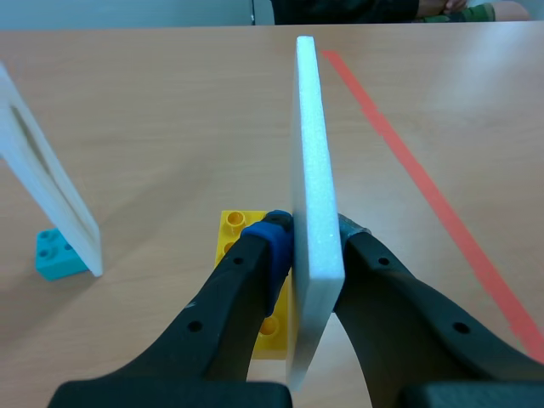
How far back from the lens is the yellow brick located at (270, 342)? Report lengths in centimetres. Approximately 12.9 cm.
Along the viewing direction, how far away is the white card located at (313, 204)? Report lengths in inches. 3.2 in.
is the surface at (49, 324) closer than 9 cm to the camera Nope
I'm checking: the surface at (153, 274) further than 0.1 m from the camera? Yep
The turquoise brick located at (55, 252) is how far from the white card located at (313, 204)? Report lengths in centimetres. Close to 22.1 cm.
